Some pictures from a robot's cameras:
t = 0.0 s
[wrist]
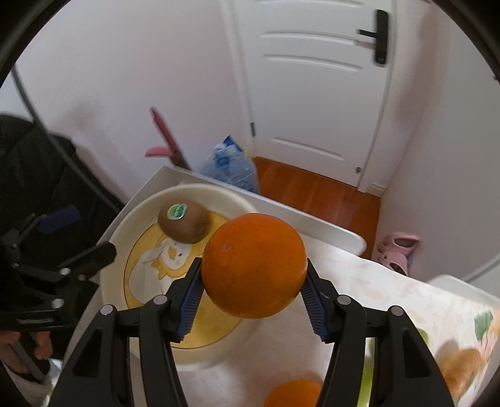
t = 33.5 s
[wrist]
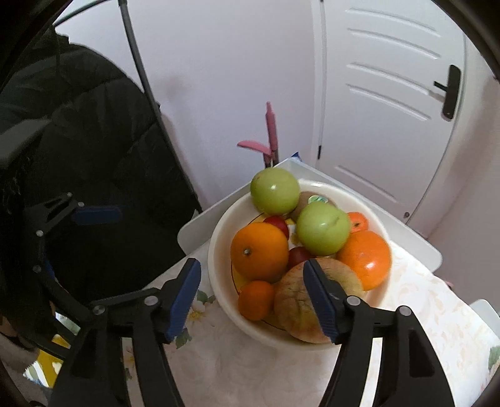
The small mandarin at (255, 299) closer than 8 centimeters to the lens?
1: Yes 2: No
2
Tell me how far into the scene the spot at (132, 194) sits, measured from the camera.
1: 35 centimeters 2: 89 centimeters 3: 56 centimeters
1
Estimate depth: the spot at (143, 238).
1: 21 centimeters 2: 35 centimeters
2
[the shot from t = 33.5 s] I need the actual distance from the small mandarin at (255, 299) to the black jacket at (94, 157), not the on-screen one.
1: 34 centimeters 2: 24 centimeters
1
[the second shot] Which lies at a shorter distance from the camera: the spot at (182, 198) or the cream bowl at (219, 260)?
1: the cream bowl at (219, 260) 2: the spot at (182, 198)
1
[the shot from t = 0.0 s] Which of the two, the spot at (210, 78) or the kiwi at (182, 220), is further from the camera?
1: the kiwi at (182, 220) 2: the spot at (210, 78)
2
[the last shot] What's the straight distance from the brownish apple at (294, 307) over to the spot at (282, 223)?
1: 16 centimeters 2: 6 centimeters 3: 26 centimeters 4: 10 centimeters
4
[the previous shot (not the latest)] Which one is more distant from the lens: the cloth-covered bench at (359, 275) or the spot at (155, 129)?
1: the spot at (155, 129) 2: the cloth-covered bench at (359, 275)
1
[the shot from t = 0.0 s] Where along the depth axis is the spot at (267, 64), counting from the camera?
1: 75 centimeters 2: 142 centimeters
1
